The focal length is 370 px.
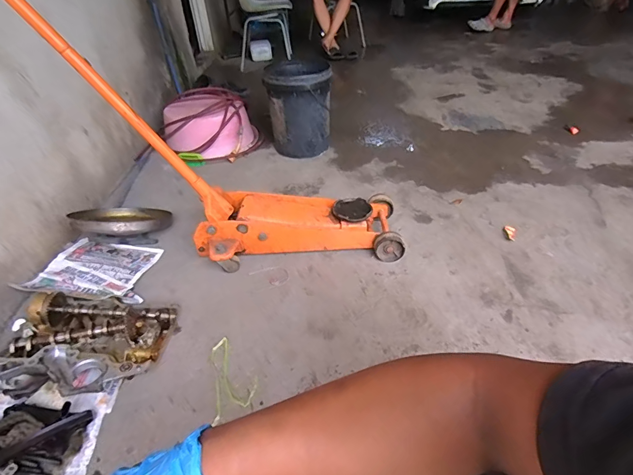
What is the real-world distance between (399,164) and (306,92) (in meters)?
0.55

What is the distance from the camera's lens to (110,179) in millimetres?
1557

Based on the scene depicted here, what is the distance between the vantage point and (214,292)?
1107 millimetres

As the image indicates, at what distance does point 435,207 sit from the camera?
1.45 meters

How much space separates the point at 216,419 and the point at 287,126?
50.62 inches

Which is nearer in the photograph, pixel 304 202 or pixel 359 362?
pixel 359 362

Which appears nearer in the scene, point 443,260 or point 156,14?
point 443,260

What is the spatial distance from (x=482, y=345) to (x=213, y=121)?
1450 mm

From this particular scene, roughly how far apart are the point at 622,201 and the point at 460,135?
0.76m

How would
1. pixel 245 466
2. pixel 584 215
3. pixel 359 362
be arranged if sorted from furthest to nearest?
pixel 584 215 → pixel 359 362 → pixel 245 466

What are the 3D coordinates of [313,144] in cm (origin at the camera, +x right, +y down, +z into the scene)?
(-1.5, -44.6, 178.9)

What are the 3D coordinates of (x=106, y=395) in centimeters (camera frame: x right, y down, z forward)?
(-49.3, 37.1, 87.6)

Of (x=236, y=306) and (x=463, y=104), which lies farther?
(x=463, y=104)

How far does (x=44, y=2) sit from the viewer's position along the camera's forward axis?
1.28m

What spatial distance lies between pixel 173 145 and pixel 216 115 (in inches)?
10.26

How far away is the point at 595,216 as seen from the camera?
132.0 cm

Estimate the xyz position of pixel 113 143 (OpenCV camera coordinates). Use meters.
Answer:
(-0.868, -0.400, 1.589)

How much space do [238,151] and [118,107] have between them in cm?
82.6

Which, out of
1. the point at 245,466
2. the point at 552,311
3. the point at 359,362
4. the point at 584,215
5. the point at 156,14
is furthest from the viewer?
the point at 156,14

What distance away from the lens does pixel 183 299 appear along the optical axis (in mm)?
1093

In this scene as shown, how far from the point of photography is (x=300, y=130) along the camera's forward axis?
172.4 cm

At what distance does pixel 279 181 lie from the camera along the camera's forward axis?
1.66 metres

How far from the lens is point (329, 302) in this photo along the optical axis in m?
1.06
